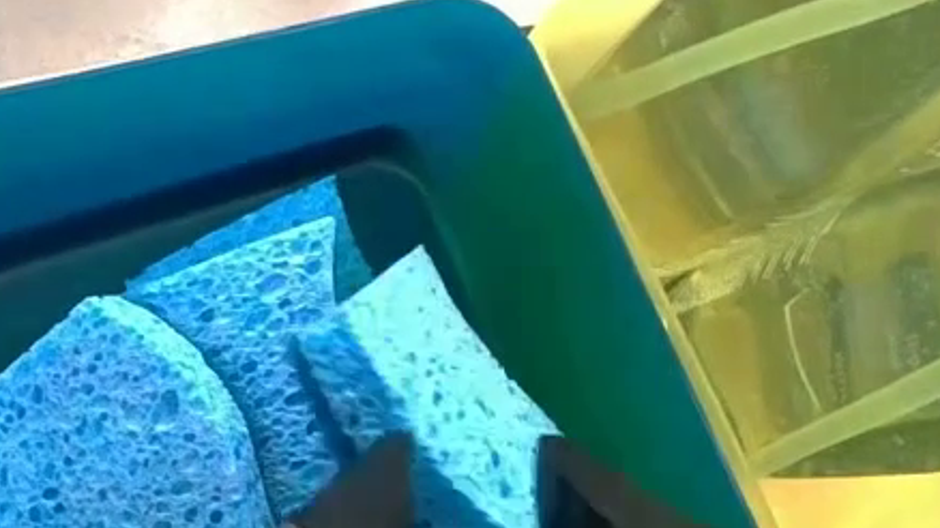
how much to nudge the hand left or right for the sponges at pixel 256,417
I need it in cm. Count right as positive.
-5
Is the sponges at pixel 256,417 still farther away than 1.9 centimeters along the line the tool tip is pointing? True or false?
True
